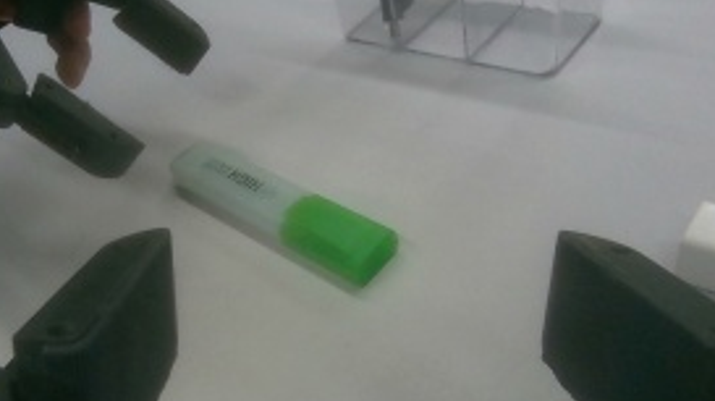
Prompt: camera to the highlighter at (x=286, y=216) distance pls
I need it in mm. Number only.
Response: 222

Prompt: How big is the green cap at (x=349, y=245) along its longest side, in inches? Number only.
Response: 1.7

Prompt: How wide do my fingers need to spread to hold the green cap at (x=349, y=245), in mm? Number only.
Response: 22

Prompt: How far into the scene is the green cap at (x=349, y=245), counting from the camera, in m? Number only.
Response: 0.204

